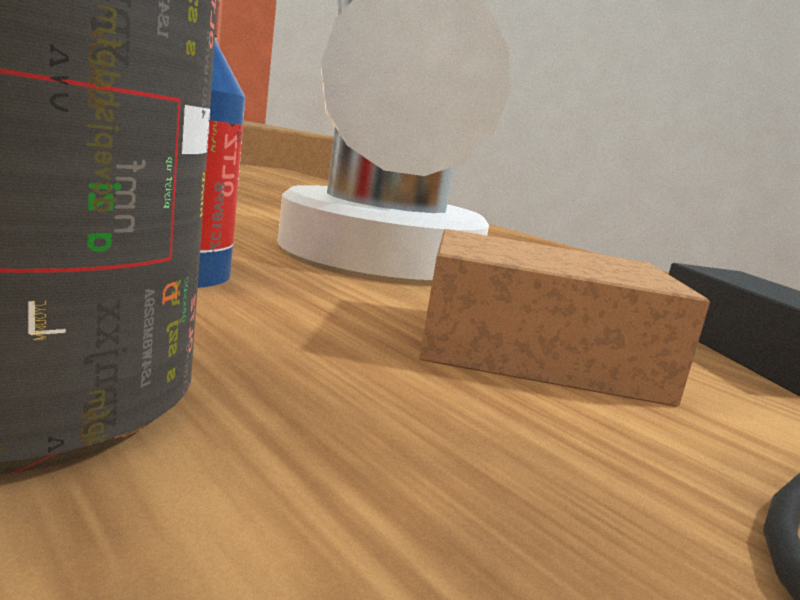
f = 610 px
(1) What depth does the camera see the box seen at x=561, y=317 at? Measure in centimetres. Leave out the unit.
Solution: 19.8
(2) Find the distance between the box seen at x=561, y=317 and pixel x=165, y=314. Measure in centimetres. Leave out the unit.
Solution: 12.5
(3) Length of the straight line joining pixel x=718, y=121 and pixel x=318, y=378? Measure in centimetres. Leave out the unit.
Solution: 261.7
(4) is pixel x=165, y=314 nearer to camera compared to pixel x=571, y=374
(yes/no)
Solution: yes
(5) what depth is pixel x=718, y=121 at
Measure in centimetres. Leave out the unit.
Solution: 235.7
(6) I want to know how far pixel x=686, y=143 is from the camera. Measure in centimetres. Leave out the unit.
Solution: 241.2
(7) How far does pixel x=93, y=272 lie from the point of view of this shot? Measure in centimetres. Leave out the unit.
Solution: 10.8
